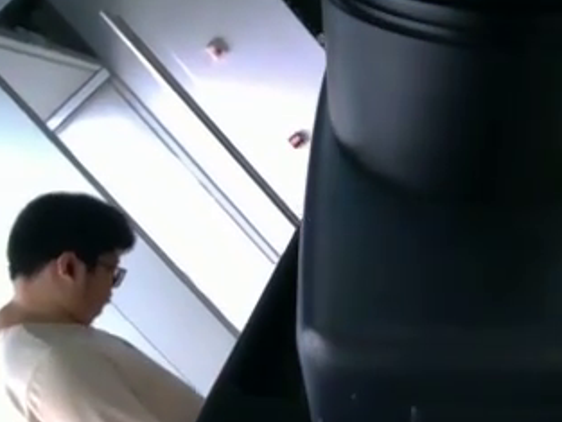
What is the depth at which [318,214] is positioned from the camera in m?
0.064

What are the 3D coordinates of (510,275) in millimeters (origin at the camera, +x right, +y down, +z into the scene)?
(22, 6, 55)

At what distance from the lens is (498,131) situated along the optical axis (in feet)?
0.182

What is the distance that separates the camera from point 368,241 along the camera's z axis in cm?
6.0

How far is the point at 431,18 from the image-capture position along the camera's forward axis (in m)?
0.053

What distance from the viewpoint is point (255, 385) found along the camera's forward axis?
0.080 metres

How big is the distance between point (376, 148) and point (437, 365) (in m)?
0.024

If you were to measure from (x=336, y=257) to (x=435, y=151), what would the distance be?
0.015m

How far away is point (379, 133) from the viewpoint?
6.2 centimetres

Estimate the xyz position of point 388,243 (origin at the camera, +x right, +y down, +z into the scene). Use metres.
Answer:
(0.011, 0.003, 0.059)

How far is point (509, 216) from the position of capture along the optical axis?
59 millimetres

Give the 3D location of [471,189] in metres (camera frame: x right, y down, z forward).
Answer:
(0.020, -0.002, 0.060)

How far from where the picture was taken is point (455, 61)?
0.053m

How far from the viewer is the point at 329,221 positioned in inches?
2.46

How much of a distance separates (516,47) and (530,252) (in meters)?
0.020

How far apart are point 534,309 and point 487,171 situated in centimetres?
1.5
